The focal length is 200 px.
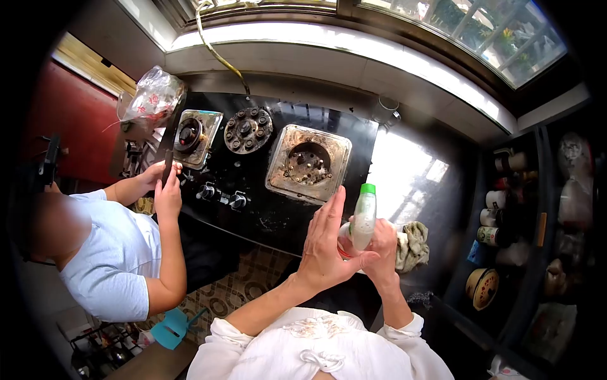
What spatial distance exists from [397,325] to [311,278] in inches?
9.29

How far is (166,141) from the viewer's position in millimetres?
547

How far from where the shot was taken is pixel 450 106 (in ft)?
1.492

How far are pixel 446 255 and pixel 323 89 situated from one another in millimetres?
806

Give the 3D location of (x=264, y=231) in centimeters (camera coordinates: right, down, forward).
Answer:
(-12.9, 8.0, 51.9)

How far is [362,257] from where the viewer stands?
0.258m

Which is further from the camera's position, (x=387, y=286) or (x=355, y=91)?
(x=355, y=91)

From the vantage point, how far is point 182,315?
3.680 ft

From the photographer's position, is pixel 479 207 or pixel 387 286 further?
pixel 479 207

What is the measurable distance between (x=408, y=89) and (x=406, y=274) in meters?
0.616

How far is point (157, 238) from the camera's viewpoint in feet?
1.402

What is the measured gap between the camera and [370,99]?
598mm

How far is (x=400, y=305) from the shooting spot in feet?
1.016

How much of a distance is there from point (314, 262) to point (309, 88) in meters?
0.641

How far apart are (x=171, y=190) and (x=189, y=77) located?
0.698m

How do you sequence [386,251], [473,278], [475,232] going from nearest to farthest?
1. [386,251]
2. [473,278]
3. [475,232]

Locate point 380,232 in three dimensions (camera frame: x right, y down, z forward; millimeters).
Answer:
(116, 52, 312)

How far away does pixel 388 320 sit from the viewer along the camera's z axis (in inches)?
12.94

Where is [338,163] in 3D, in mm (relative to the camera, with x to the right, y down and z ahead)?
(73, -103, 518)

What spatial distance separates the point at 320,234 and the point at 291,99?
0.579m

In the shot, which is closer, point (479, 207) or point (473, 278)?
point (473, 278)

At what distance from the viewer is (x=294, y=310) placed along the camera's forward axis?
0.371m

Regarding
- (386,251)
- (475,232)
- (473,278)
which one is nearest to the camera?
(386,251)
